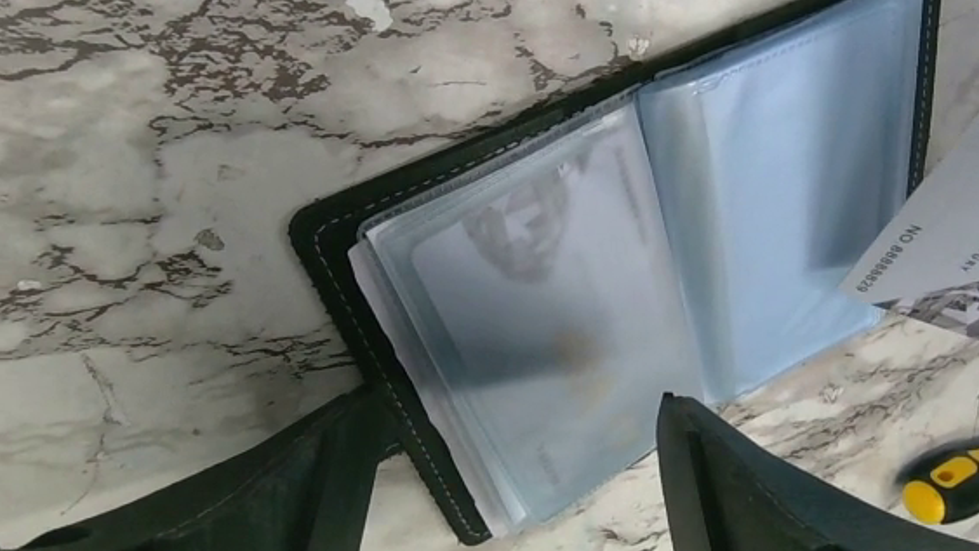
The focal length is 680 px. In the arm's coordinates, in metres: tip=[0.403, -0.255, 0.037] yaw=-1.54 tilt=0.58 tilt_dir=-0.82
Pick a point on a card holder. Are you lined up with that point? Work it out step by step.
Card holder: at (654, 233)
Going straight down, the gripper lands at: (498, 387)
Offset right in the image ≈ 0.038 m
Offset up in the image ≈ 0.032 m
Image right, in the arm's axes = (cos(yaw), sin(yaw)) = (cos(-1.54), sin(-1.54)) = (0.031, -1.000)
Image up, in the arm's axes = (-sin(yaw), cos(yaw)) = (1.000, 0.031)
Move = offset right × image right + offset up × image up = 0.038 × (0.031, -1.000) + 0.032 × (1.000, 0.031) = (0.033, -0.037) m
Target = tip + move = (0.403, -0.255) + (0.033, -0.037) = (0.436, -0.292) m
Length of the move = √(0.033² + (-0.037)²) = 0.050 m
Lined up (within 0.02 m)? 0.050 ≥ 0.02, so no
